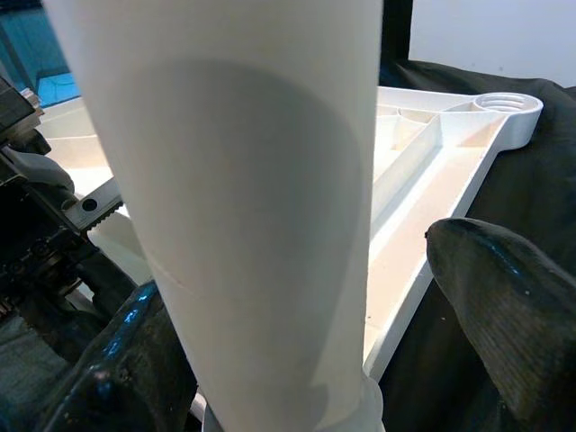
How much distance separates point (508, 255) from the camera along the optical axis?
0.069m

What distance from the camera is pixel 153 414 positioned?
0.060 m

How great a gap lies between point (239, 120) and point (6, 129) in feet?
0.477

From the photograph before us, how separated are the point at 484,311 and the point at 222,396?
5.2cm

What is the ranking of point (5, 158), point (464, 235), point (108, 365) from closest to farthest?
point (108, 365)
point (464, 235)
point (5, 158)

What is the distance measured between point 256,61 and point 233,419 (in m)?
0.063

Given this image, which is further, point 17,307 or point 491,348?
point 17,307

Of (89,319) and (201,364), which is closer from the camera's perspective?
(201,364)

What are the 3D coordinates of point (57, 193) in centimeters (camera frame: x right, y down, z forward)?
(-10.0, -0.8, 15.7)

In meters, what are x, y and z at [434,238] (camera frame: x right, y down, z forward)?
(0.038, 0.007, 0.096)

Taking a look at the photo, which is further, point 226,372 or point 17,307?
point 17,307

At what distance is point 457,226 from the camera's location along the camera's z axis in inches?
3.46

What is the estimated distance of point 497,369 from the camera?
0.068 metres

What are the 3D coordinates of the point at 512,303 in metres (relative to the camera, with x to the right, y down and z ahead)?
(0.039, 0.016, 0.064)

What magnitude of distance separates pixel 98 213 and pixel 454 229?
142mm

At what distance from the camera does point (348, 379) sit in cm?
7.5

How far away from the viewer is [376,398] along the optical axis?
89mm

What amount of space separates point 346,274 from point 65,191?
0.492 feet

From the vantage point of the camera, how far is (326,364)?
6.7cm

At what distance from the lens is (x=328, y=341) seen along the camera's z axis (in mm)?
65

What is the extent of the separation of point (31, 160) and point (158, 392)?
135 millimetres

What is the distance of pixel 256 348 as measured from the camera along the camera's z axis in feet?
0.195

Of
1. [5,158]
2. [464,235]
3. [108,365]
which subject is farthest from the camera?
[5,158]
